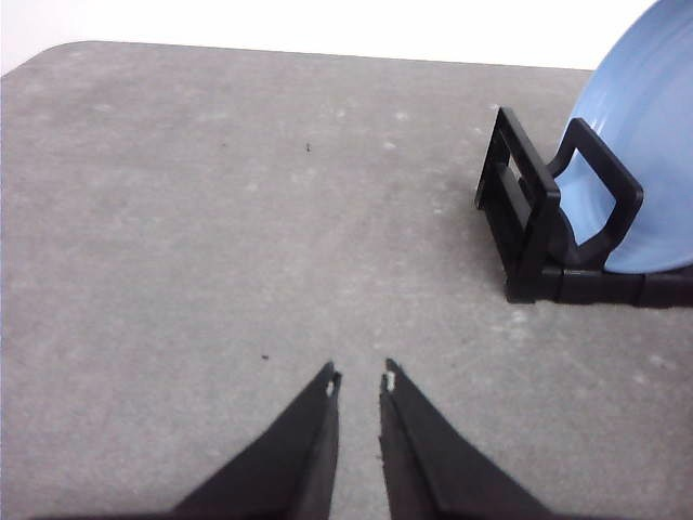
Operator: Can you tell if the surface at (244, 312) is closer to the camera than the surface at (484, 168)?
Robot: yep
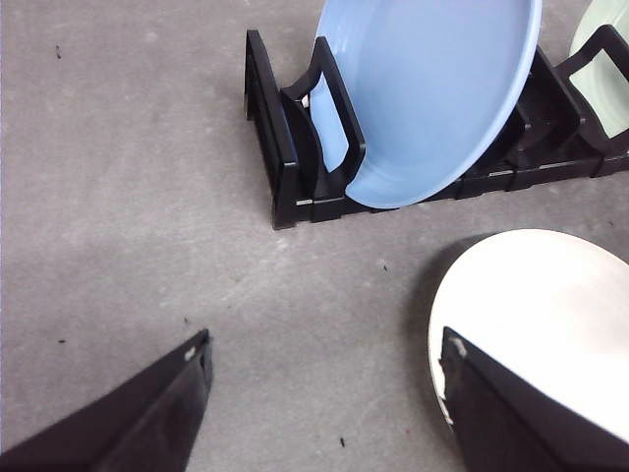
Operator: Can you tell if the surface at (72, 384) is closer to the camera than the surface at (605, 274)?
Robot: yep
